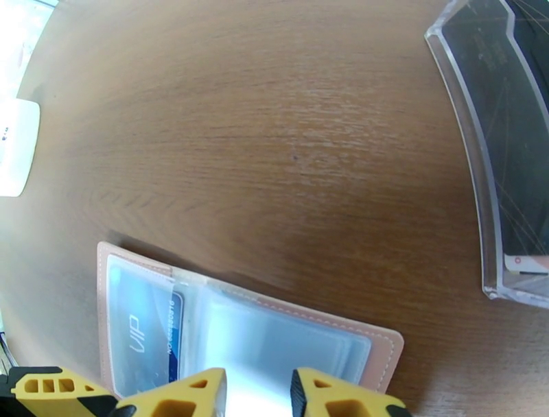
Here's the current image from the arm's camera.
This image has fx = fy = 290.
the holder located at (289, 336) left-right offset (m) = right: 0.005
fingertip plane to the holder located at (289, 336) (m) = 0.018
